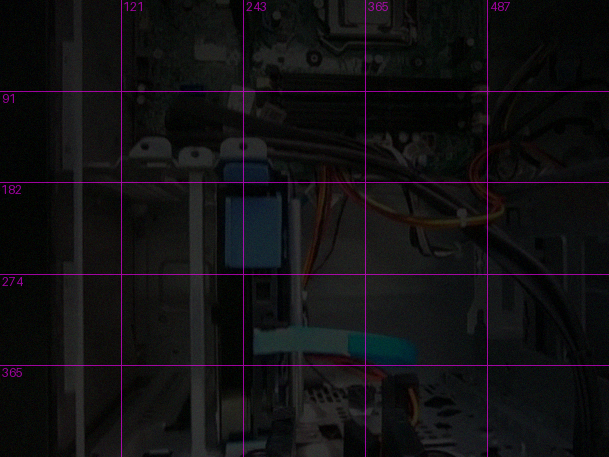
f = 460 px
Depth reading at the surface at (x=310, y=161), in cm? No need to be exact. 25 centimetres
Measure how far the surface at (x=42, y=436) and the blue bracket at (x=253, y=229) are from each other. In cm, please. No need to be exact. 10 centimetres
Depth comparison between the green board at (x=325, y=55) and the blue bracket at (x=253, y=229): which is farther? The green board
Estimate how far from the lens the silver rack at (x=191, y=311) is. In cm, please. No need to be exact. 17 centimetres
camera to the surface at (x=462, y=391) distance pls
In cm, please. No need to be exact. 29 centimetres
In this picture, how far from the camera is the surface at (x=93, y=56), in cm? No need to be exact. 24 centimetres
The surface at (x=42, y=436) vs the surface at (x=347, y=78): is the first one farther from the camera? No
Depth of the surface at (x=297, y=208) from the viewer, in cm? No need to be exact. 18 centimetres
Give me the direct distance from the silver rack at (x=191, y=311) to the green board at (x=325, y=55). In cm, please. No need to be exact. 22 centimetres
